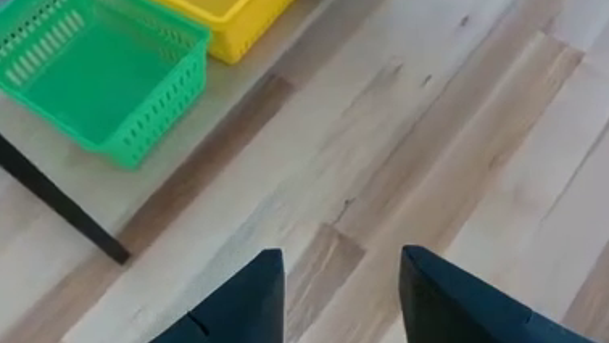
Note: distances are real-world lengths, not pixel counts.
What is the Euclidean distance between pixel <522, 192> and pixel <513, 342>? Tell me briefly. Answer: Pixel <522, 192> and pixel <513, 342> sit about 0.361 m from each other.
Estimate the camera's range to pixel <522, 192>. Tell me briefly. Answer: The distance from the camera to pixel <522, 192> is 0.399 m.
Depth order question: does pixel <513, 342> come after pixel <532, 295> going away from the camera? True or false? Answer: false
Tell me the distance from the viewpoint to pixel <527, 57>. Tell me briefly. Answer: The camera is separated from pixel <527, 57> by 0.459 m.
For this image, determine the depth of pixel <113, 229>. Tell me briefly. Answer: Along the camera's viewing axis, pixel <113, 229> is 0.396 m out.
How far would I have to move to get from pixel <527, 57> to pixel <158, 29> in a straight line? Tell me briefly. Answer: The straight-line distance between pixel <527, 57> and pixel <158, 29> is 0.311 m.
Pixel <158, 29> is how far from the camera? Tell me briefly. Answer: The z-distance from the camera to pixel <158, 29> is 0.389 m.
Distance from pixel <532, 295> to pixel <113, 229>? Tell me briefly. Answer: Between pixel <113, 229> and pixel <532, 295>, the distance is 0.309 m.
